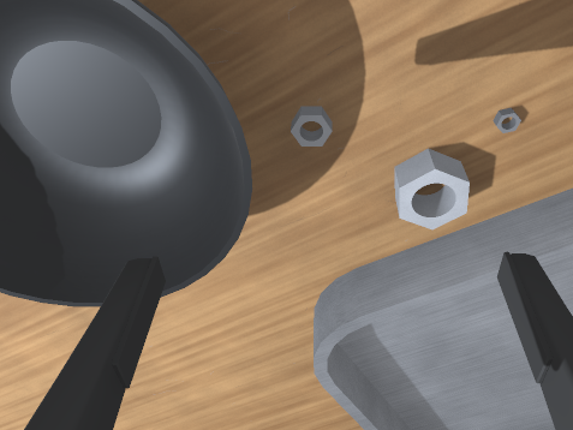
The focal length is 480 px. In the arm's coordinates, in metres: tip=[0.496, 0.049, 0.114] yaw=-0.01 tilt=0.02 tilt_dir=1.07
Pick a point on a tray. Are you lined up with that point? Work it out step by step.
Tray: at (473, 338)
Where the gripper would land: (326, 101)
Gap right in the image: about 0.093 m
Gap up in the image: about -0.170 m
Image right, in the arm's axes = (cos(yaw), sin(yaw)) = (cos(-0.01), sin(-0.01)) = (1.000, -0.010)
Image up, in the arm's axes = (-sin(yaw), cos(yaw)) = (0.010, 1.000)
Move = gap right * image right + gap up * image up = 0.093 * (1.000, -0.010) + (-0.170) * (0.010, 1.000) = (0.091, -0.171) m
Goal = tip + move = (0.496, 0.049) + (0.091, -0.171) = (0.587, -0.122) m
Length of the move = sqrt(0.091^2 + (-0.171)^2) = 0.194 m
Lined up (within 0.02 m)? 0.194 >= 0.02, so no
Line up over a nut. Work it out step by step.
Nut: at (311, 135)
Where the gripper would land: (326, 101)
Gap right in the image: about -0.007 m
Gap up in the image: about -0.015 m
Image right, in the arm's axes = (cos(yaw), sin(yaw)) = (cos(-0.01), sin(-0.01)) = (1.000, -0.010)
Image up, in the arm's axes = (-sin(yaw), cos(yaw)) = (0.010, 1.000)
Move = gap right * image right + gap up * image up = -0.007 * (1.000, -0.010) + (-0.015) * (0.010, 1.000) = (-0.007, -0.015) m
Goal = tip + move = (0.496, 0.049) + (-0.007, -0.015) = (0.489, 0.034) m
Length of the move = sqrt((-0.007)^2 + (-0.015)^2) = 0.017 m
Lined up to begin with (within 0.02 m)? 0.017 < 0.02, so yes
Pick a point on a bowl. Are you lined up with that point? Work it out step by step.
Bowl: at (78, 135)
Where the gripper would land: (326, 101)
Gap right in the image: about -0.112 m
Gap up in the image: about -0.013 m
Image right, in the arm's axes = (cos(yaw), sin(yaw)) = (cos(-0.01), sin(-0.01)) = (1.000, -0.010)
Image up, in the arm's axes = (-sin(yaw), cos(yaw)) = (0.010, 1.000)
Move = gap right * image right + gap up * image up = -0.112 * (1.000, -0.010) + (-0.013) * (0.010, 1.000) = (-0.112, -0.012) m
Goal = tip + move = (0.496, 0.049) + (-0.112, -0.012) = (0.384, 0.037) m
Length of the move = sqrt((-0.112)^2 + (-0.012)^2) = 0.113 m
Lined up (within 0.02 m)? 0.113 >= 0.02, so no
